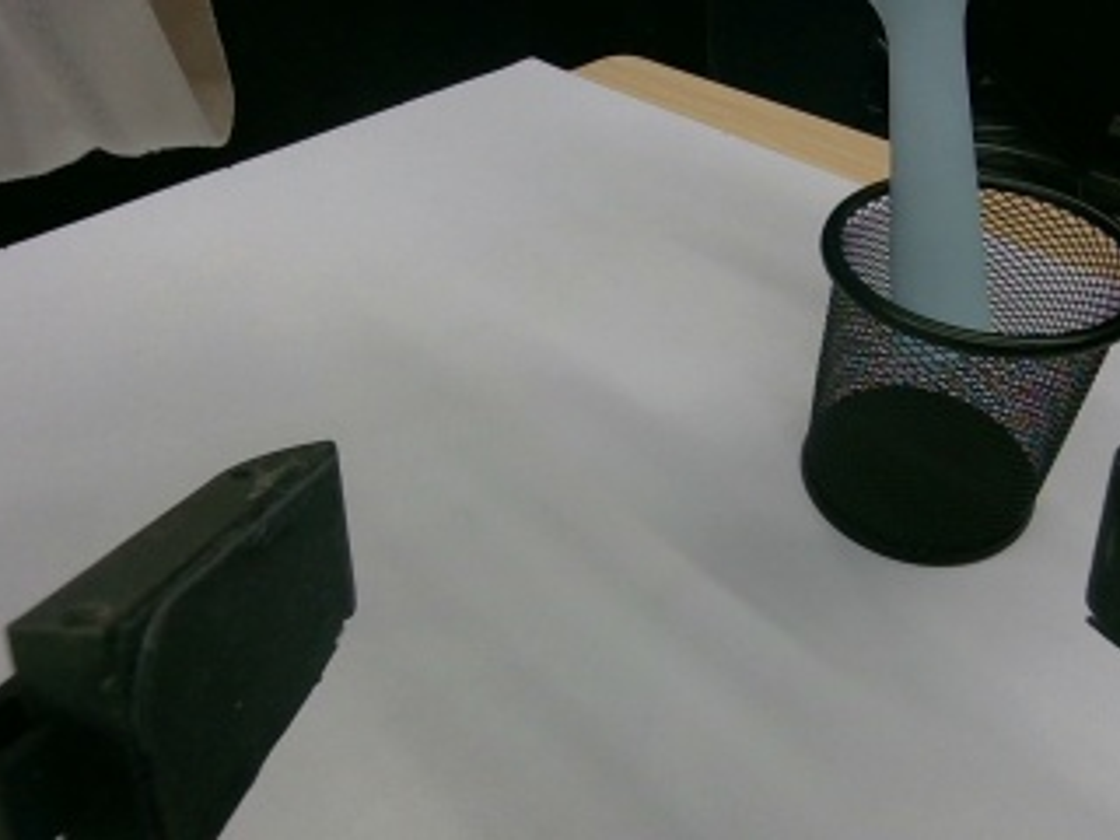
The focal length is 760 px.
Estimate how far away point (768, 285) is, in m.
0.369
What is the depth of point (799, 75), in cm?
142.7
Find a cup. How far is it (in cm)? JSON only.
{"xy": [978, 376], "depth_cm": 19.5}
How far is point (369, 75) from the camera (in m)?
0.900
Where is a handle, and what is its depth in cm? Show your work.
Location: (936, 166)
Endpoints: (890, 167), (974, 160)
Size in the image = sqrt((974 - 890)^2 + (167 - 160)^2) = 84 px
Actual size: about 2.5 cm
Depth = focal length * actual size / size in the image = 760 * 2.5 / 84 = 22.6 cm
